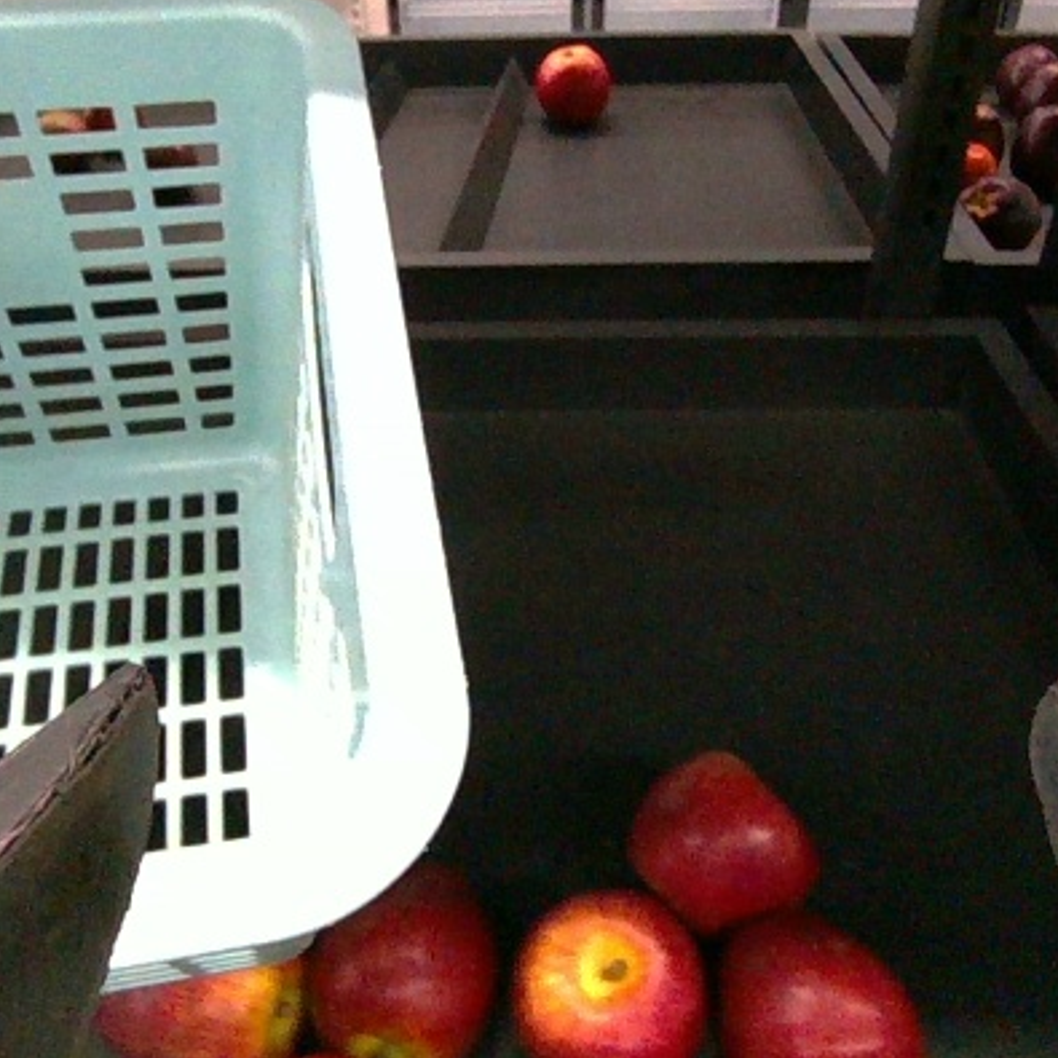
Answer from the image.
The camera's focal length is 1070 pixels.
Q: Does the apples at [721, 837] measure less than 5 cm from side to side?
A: No.
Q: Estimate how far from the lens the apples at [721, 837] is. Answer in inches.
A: About 17.4 in.
